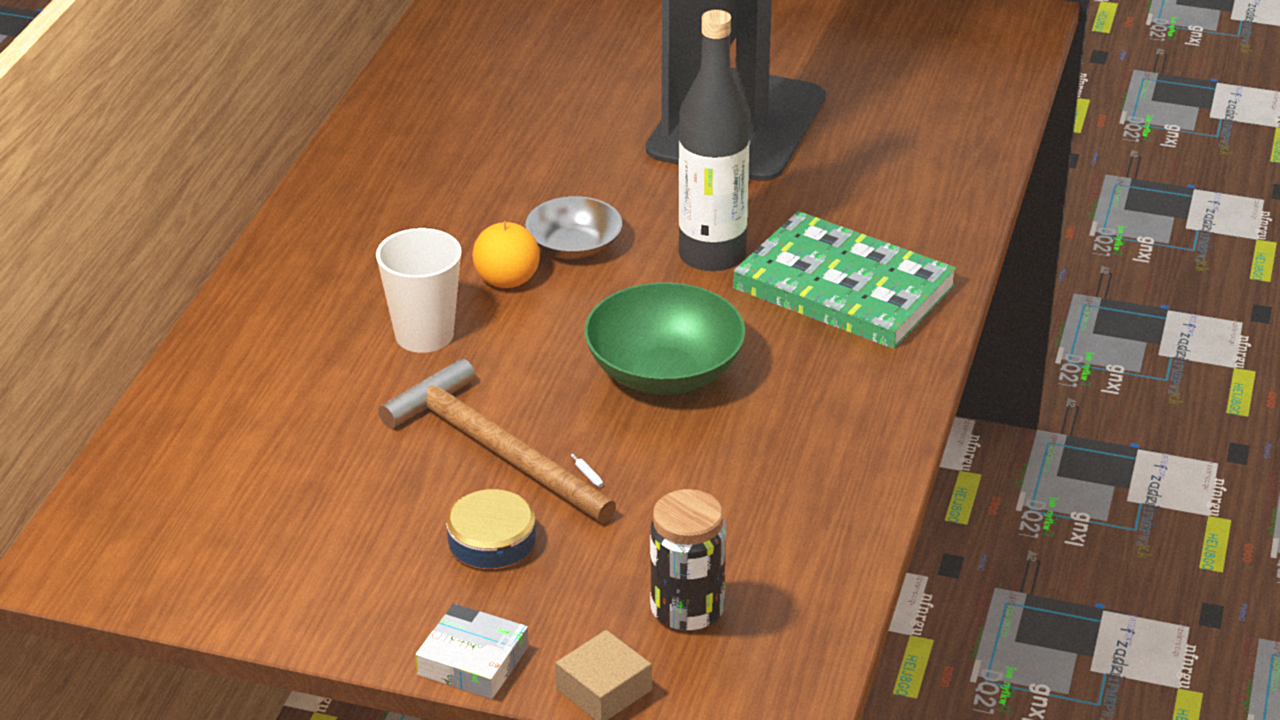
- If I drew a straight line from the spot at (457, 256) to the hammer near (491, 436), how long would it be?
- They're about 0.21 metres apart.
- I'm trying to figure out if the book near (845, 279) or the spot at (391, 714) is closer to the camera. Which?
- The book near (845, 279).
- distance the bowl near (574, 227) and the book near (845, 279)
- I get 0.33 metres.
